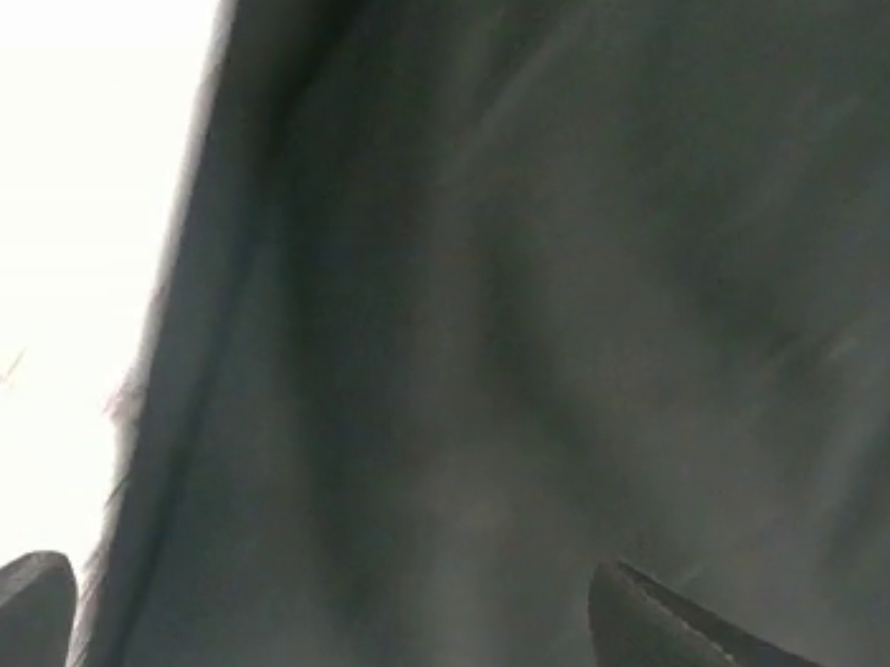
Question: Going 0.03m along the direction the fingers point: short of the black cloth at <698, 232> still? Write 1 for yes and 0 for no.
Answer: 1

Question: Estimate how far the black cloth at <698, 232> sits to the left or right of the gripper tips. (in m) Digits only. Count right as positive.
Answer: 0.066

